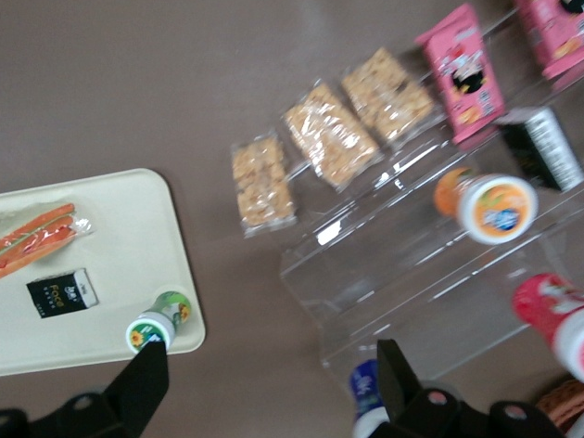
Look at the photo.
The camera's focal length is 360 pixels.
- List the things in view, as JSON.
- ["tray", "clear plastic rack", "wrapped snack bars", "pink packets", "small bottles", "black boxes", "packaged orange food", "gripper fingers"]
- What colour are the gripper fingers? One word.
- Black
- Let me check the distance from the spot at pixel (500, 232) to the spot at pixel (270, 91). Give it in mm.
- About 296 millimeters, straight-line.
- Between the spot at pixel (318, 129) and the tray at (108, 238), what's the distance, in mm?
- Best guess: 321 millimeters.
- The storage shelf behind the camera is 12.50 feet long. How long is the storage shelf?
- The storage shelf is 12.50 feet long.
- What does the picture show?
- Black gripper fingers are above a brown surface with a tray on the left and a clear plastic rack of packaged snacks and small bottles on the right.
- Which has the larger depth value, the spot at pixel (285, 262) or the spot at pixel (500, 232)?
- The spot at pixel (285, 262) sits farther back.
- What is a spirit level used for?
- A spirit level is used to check whether a surface is perfectly horizontal or vertical.
